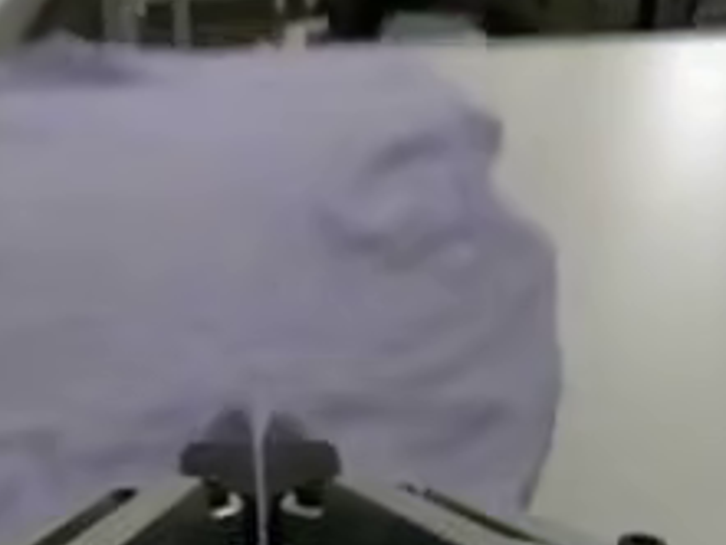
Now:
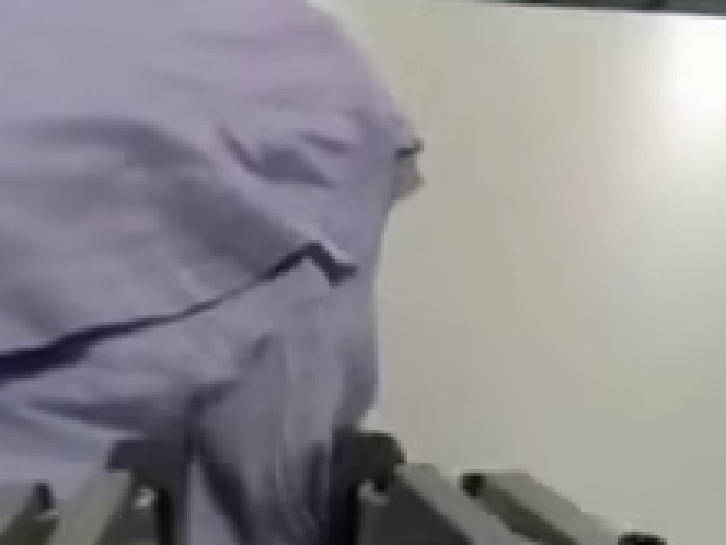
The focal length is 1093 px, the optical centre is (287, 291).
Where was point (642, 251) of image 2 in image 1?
[641, 165]
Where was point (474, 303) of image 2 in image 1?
[547, 197]
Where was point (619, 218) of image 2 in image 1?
[625, 151]
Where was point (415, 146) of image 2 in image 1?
[491, 125]
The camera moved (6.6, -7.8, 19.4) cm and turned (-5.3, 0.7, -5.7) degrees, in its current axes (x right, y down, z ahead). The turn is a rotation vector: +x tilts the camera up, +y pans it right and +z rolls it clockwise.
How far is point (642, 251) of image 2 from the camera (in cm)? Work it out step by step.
In image 1: (641, 165)
Lens distortion: small
With the camera's turn undone = (641, 165) rotated by (5.3, -0.7, 5.7) degrees = (647, 98)
Shift in y = 98 − 251 = -153 px
Pixels from centre = 98 − 291 = -193 px
Depth = (focal length × move down − pixels from centre × move ahead) ÷ shift = (1093 × (-7.8) − (-193) × 19.4) ÷ (-153) = (-8525.4 − (-3744.2)) ÷ (-153) = -4781.2 ÷ (-153) = 31.2 cm
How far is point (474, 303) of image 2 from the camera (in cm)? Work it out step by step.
In image 1: (547, 197)
Lens distortion: small
With the camera's turn undone = (547, 197) rotated by (5.3, -0.7, 5.7) degrees = (549, 121)
Shift in y = 121 − 303 = -182 px
Pixels from centre = 121 − 291 = -170 px
Depth = (focal length × move down − pixels from centre × move ahead) ÷ shift = (1093 × (-7.8) − (-170) × 19.4) ÷ (-182) = (-8525.4 − (-3298)) ÷ (-182) = -5227.4 ÷ (-182) = 28.7 cm
